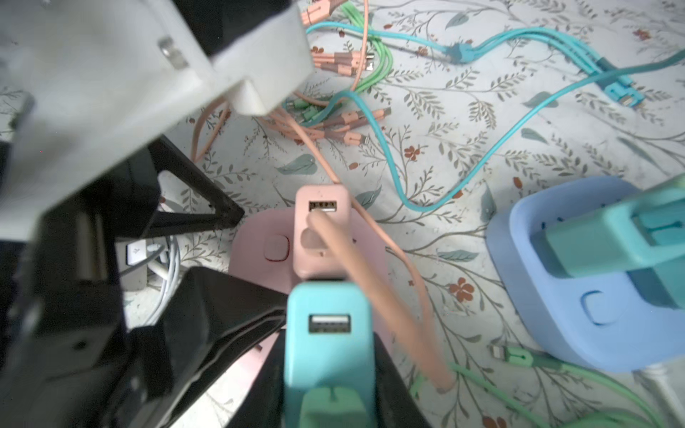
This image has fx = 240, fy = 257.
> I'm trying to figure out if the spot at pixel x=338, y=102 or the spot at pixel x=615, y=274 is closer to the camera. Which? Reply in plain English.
Pretty sure it's the spot at pixel x=615, y=274.
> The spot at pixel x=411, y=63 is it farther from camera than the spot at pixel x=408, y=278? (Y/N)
Y
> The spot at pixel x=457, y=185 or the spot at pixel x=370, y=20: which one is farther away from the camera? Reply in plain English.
The spot at pixel x=370, y=20 lies farther out.
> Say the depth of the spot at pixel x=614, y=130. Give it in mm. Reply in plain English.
Roughly 206mm from the viewpoint.
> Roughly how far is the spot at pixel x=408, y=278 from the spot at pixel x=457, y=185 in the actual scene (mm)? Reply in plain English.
Best guess: 82mm.
